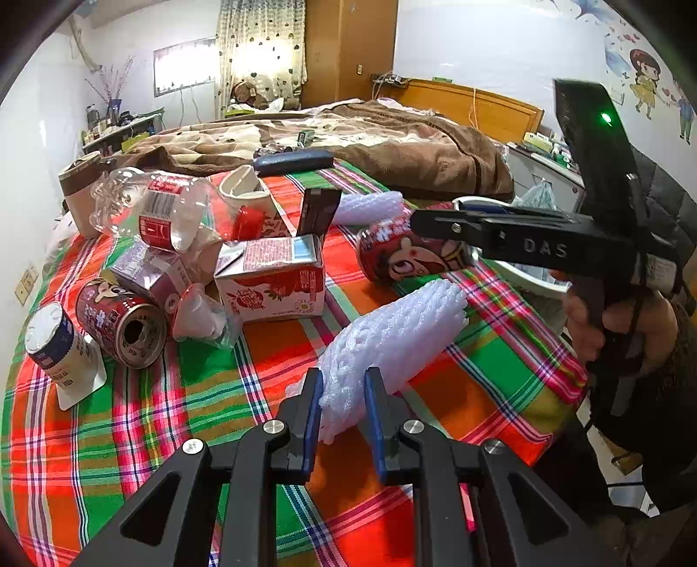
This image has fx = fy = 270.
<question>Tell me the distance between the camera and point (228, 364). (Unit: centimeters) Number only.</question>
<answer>16.6</answer>
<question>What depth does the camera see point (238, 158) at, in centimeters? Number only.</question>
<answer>67.5</answer>
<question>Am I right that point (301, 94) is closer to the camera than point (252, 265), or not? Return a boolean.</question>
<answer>False</answer>
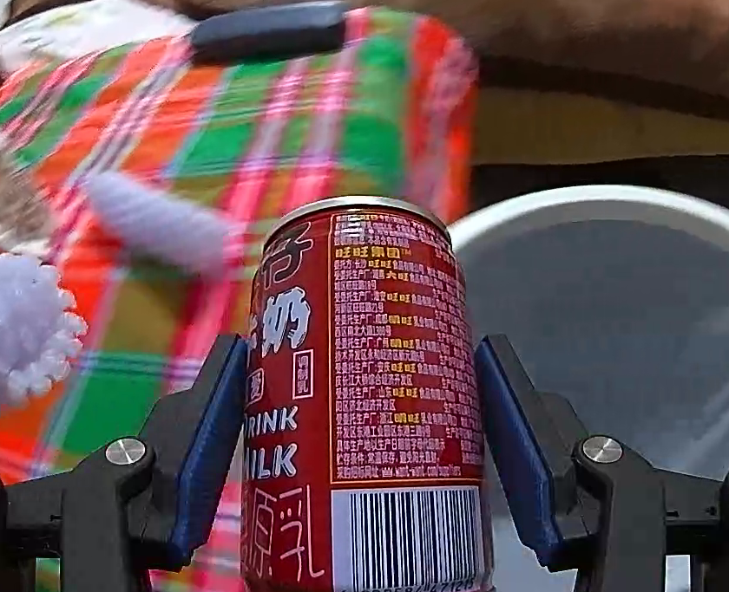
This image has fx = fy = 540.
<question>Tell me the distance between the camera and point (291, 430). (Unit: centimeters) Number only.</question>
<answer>9.2</answer>
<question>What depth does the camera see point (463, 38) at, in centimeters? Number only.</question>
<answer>57.5</answer>
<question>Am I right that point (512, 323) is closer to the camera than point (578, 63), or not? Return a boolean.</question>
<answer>True</answer>
